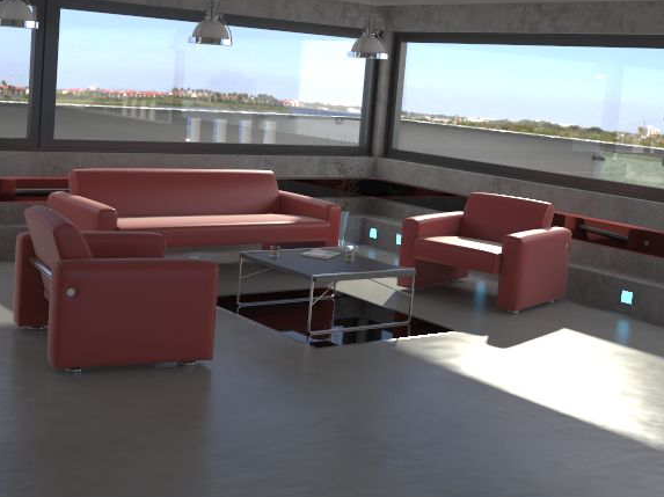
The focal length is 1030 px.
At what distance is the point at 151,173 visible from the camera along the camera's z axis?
9.50 m

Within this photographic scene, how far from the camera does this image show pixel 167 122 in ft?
34.6

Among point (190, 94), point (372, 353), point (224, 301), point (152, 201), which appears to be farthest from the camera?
point (190, 94)

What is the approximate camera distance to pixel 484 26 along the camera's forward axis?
10.9m

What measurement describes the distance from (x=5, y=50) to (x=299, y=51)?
3473 mm

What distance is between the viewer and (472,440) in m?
5.63

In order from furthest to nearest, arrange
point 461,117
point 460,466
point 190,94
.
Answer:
point 461,117, point 190,94, point 460,466

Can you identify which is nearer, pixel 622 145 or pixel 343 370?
pixel 343 370

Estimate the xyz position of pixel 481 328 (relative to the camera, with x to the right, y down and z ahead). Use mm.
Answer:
(1161, 619, 8248)

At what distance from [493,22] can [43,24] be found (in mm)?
4611

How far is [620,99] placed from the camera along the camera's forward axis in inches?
389

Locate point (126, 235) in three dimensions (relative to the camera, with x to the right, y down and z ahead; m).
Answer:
(-1.44, -0.09, 7.12)

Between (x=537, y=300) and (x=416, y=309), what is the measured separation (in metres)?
1.13

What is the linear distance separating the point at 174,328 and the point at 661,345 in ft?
13.1

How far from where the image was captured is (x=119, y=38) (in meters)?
10.0

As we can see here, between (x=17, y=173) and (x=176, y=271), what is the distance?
386 cm

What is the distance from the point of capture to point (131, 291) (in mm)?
6135

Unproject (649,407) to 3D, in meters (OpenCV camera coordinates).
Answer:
(1.93, 0.96, 6.57)

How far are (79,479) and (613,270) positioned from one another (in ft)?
20.9

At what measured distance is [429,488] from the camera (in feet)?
16.2

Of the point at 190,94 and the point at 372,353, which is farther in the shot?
the point at 190,94

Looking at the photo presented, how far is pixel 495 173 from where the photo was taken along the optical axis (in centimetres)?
1101

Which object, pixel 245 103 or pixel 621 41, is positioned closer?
pixel 621 41
